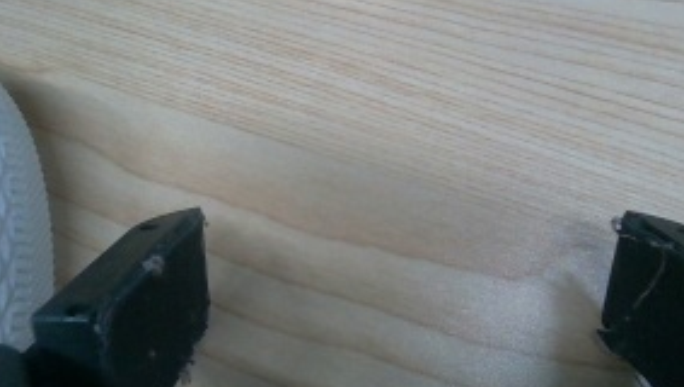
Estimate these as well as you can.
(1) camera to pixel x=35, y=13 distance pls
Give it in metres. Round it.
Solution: The range from the camera to pixel x=35, y=13 is 0.15 m.
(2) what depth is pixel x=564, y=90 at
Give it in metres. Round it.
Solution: From the look of it, pixel x=564, y=90 is 0.13 m from the camera.
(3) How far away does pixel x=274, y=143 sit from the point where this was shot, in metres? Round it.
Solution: From the lens, pixel x=274, y=143 is about 0.12 m away.
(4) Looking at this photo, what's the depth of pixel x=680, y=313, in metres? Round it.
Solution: The depth of pixel x=680, y=313 is 0.07 m.
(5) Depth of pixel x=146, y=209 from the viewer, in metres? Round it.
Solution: The distance from the camera to pixel x=146, y=209 comes out to 0.12 m.
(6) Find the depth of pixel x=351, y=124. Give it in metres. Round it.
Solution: Pixel x=351, y=124 lies at roughly 0.13 m from the camera.
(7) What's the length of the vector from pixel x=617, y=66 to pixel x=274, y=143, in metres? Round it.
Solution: Going straight from pixel x=617, y=66 to pixel x=274, y=143 covers 0.09 m.
